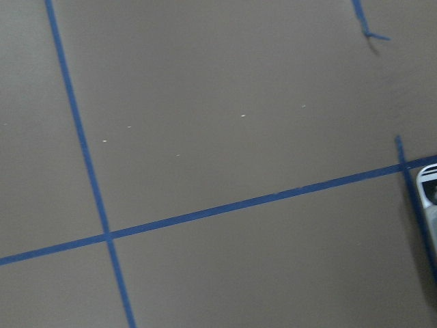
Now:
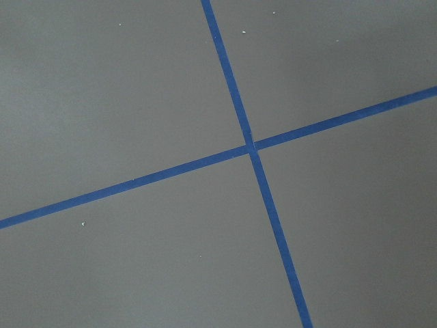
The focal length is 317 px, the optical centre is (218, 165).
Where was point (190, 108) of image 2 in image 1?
[61, 200]
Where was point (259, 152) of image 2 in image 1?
[113, 240]
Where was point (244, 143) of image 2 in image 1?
[102, 232]
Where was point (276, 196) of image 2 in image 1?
[124, 277]
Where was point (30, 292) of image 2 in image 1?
out of view
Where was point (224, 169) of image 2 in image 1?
[85, 252]
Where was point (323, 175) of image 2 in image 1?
[162, 262]
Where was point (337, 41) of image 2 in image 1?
[179, 154]
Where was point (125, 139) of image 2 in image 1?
[8, 221]
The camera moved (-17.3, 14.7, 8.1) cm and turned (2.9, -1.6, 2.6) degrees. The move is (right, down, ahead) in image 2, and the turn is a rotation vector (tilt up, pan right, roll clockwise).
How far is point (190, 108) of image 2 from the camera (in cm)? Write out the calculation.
Same point in image 1: (61, 200)
Lens distortion: small
Without the rotation = (61, 200) rotated by (-2.9, 1.6, -2.6) degrees = (73, 223)
Shift in x = 73 - 190 = -117 px
Pixels from centre = 73 - 218 = -145 px
Depth = (focal length × move right - pixels from centre × move ahead) / shift = (317 × (-17.3) - (-145) × 8.1) / (-117) = (-5484.1 - (-1174.5)) / (-117) = -4309.6 / (-117) = 36.8 cm
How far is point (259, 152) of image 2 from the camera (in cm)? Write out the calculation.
Same point in image 1: (113, 240)
Lens distortion: small
Without the rotation = (113, 240) rotated by (-2.9, 1.6, -2.6) degrees = (125, 261)
Shift in x = 125 - 259 = -134 px
Pixels from centre = 125 - 218 = -93 px
Depth = (focal length × move right - pixels from centre × move ahead) / shift = (317 × (-17.3) - (-93) × 8.1) / (-134) = (-5484.1 - (-753.3)) / (-134) = -4730.8 / (-134) = 35.3 cm
